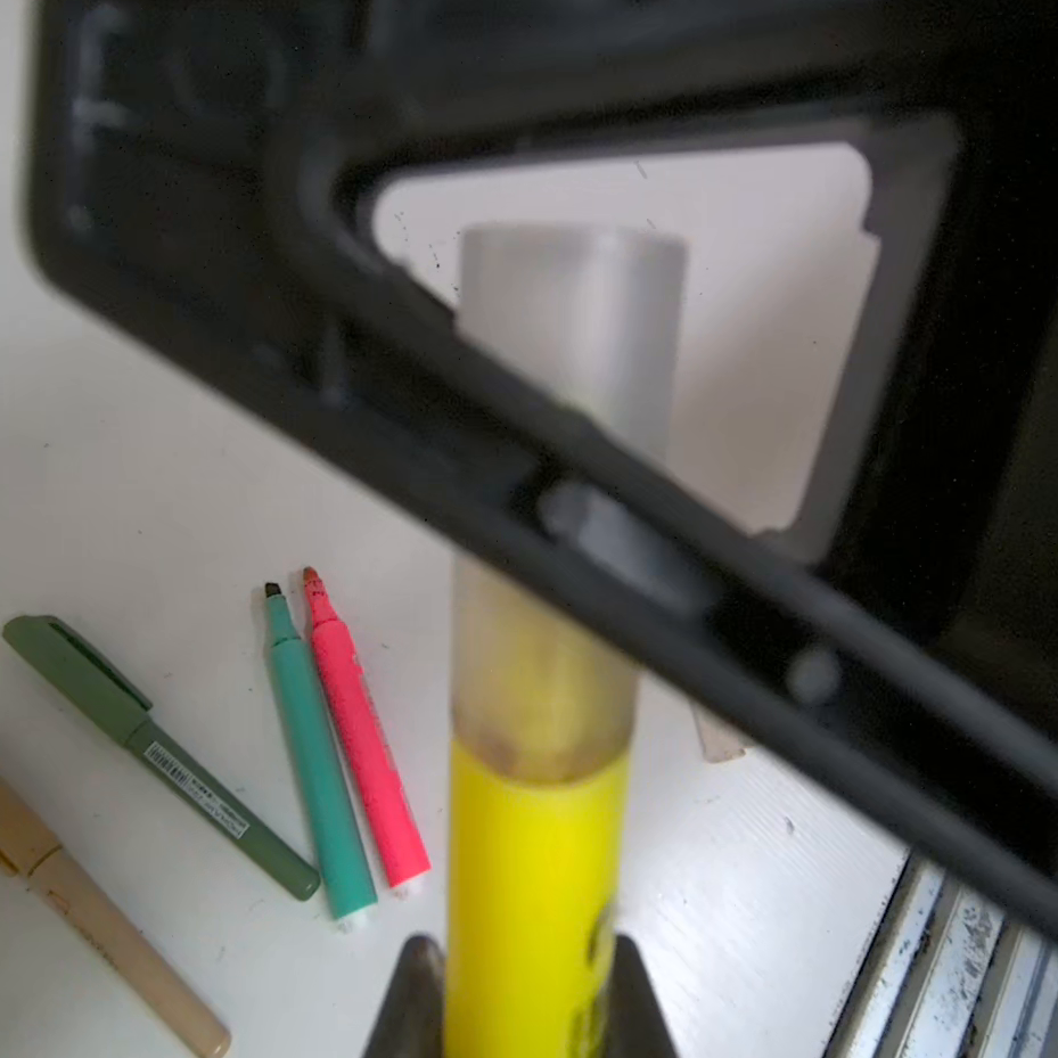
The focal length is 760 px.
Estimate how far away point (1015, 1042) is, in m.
0.300
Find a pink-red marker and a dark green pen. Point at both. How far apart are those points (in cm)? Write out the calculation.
Pink-red marker: pixel (367, 739), depth: about 27.6 cm
Dark green pen: pixel (158, 751), depth: about 25.8 cm
Difference across the image: about 6.7 cm
Depth difference = 27.6 - 25.8 = 1.8 cm
Straight-line distance = sqrt(difference across the image^2 + depth difference^2) = sqrt(6.7^2 + 1.8^2) = 6.9 cm
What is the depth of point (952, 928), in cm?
31.4
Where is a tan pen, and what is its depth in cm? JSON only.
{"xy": [65, 882], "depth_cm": 23.7}
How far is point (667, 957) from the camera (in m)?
0.283
